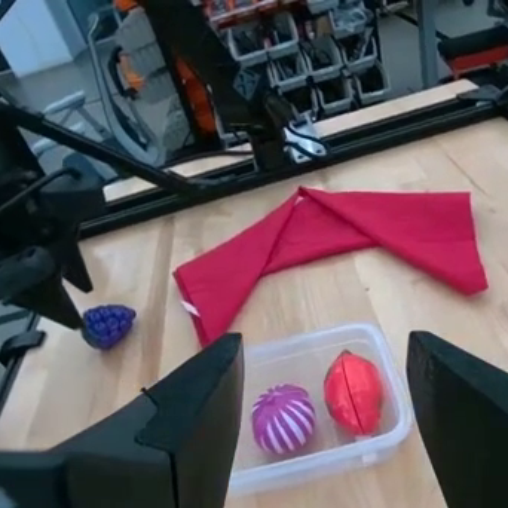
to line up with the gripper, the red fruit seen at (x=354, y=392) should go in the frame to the left.
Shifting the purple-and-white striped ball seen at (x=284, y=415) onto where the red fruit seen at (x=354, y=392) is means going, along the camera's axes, 5 cm right, 2 cm up and 1 cm back.
